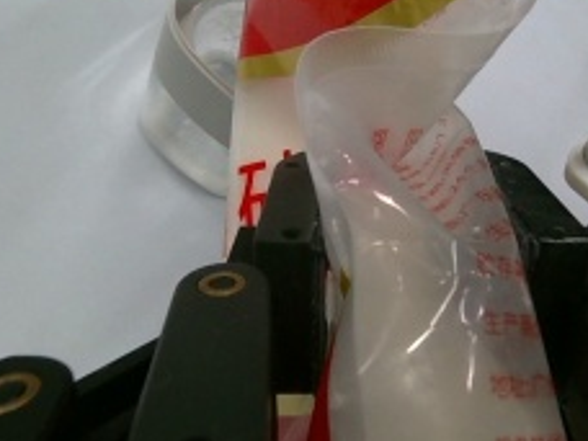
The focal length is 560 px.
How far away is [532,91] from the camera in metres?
0.380

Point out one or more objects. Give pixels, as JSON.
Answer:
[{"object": "jar", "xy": [189, 112]}, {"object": "bag", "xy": [411, 266]}]

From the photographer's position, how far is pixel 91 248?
26.7 cm

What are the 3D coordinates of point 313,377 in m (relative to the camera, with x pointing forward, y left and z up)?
(0.086, -0.003, -0.024)

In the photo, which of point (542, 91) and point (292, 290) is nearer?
point (292, 290)

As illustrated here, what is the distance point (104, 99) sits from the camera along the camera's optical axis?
0.928 ft

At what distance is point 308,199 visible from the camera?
9.4 cm

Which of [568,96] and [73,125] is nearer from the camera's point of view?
[73,125]

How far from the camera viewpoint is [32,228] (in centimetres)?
26.1

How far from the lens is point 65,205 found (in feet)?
0.878

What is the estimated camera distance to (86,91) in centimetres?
28.0

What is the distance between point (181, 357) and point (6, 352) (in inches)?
8.55

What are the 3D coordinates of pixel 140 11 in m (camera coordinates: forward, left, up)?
(0.298, 0.081, 0.111)

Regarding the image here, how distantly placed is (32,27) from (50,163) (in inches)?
2.76

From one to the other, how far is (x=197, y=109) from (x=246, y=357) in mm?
163

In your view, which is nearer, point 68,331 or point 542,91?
point 68,331

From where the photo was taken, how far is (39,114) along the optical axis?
27.1cm

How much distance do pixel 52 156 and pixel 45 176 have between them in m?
0.010
